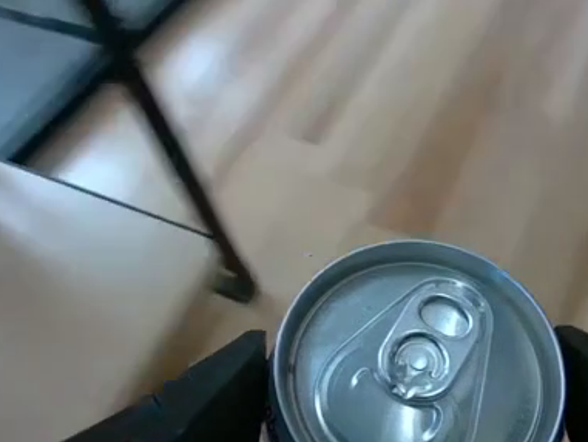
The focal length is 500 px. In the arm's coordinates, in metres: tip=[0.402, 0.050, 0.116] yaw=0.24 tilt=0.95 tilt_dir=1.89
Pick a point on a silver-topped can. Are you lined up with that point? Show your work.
Silver-topped can: at (414, 419)
Going straight down, the gripper lands at: (410, 354)
Offset right in the picture ≈ 0.000 m
Offset up in the picture ≈ -0.018 m
Picture right, in the arm's axes = (cos(yaw), sin(yaw)) = (cos(0.24), sin(0.24)) = (0.971, 0.238)
Picture up, in the arm's axes = (-sin(yaw), cos(yaw)) = (-0.238, 0.971)
Move = offset right × picture right + offset up × picture up = 0.000 × (0.971, 0.238) + (-0.018) × (-0.238, 0.971) = (0.004, -0.017) m
Target = tip + move = (0.402, 0.050) + (0.004, -0.017) = (0.406, 0.033) m
Distance to move = √(0.004² + (-0.017)²) = 0.017 m
Lined up (within 0.02 m)? 0.017 < 0.02, so yes
